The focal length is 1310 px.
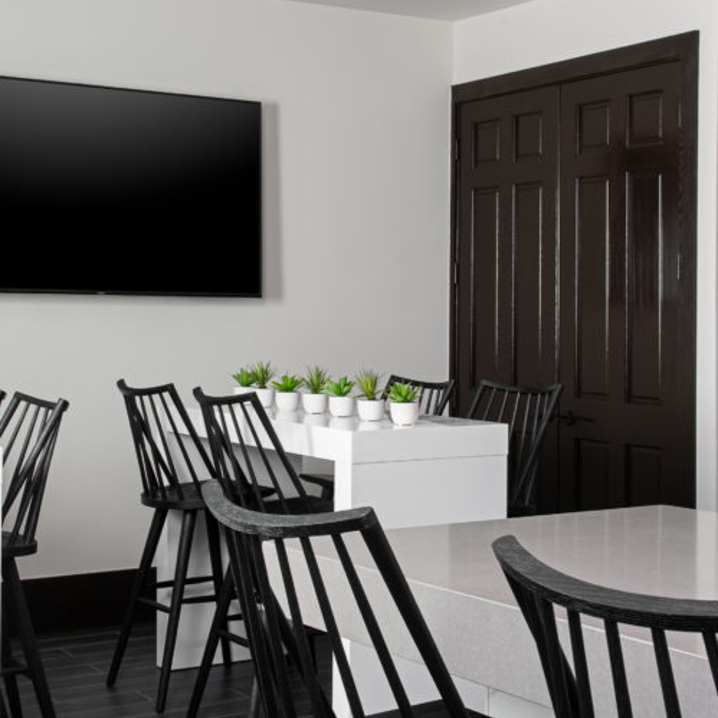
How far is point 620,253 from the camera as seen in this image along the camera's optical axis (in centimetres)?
523

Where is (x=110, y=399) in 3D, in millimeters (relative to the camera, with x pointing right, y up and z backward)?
(-1004, -163, -5260)

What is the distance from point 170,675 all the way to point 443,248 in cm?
254

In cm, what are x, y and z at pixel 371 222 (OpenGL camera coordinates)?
(6, 62, -590)

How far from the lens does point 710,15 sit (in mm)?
4768

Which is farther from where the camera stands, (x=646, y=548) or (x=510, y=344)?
(x=510, y=344)

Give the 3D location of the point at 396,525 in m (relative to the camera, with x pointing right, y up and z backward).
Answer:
(0.11, -0.47, -3.73)

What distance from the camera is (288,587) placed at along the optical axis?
166 centimetres

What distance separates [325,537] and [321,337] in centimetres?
378

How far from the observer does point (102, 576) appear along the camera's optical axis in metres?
5.26

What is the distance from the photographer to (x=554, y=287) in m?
5.56

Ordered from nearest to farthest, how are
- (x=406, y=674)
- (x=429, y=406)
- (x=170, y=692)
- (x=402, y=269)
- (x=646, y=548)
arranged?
(x=646, y=548) → (x=406, y=674) → (x=170, y=692) → (x=429, y=406) → (x=402, y=269)

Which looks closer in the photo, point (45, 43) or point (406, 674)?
point (406, 674)

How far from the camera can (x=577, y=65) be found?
5.35 m

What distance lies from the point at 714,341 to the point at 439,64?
2029 mm

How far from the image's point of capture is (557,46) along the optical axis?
5472 millimetres

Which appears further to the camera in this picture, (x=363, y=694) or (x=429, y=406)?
(x=429, y=406)

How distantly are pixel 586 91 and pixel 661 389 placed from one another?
127cm

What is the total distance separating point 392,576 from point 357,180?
4.50 metres

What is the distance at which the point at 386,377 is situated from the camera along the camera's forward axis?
5952mm

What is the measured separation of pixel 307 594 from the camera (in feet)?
6.31

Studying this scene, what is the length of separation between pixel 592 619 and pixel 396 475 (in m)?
2.25

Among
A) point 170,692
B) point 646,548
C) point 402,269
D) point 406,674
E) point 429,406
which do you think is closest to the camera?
point 646,548
